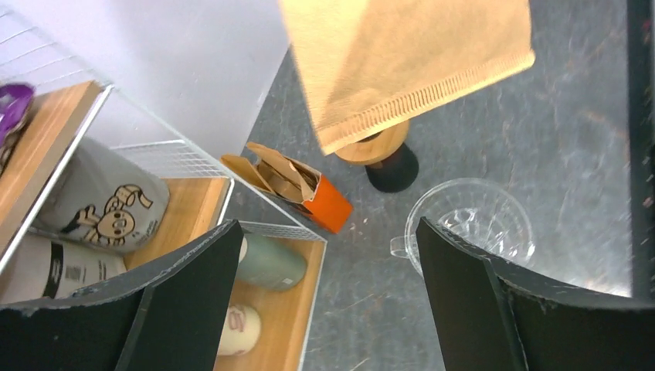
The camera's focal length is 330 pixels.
**Question:** So how far away from us is the point at [1, 131] in this picture?
[a] 6.0 in [b] 28.5 in [c] 10.1 in [d] 16.9 in
**Answer:** [c]

**Question:** Estimate depth: the point at [297, 26].
[a] 0.9 in [b] 4.2 in [c] 2.0 in
**Answer:** [b]

**Question:** Check: the point at [392, 234] nearer than 40 in to camera?
[a] Yes [b] No
**Answer:** [a]

**Question:** What's the straight distance from the point at [297, 26] over to the point at [370, 312]?
[a] 18.4 in [b] 10.7 in
**Answer:** [a]

**Question:** What's the distance from my viewpoint to the point at [279, 143]?
[a] 56.2 in [b] 29.3 in
**Answer:** [b]

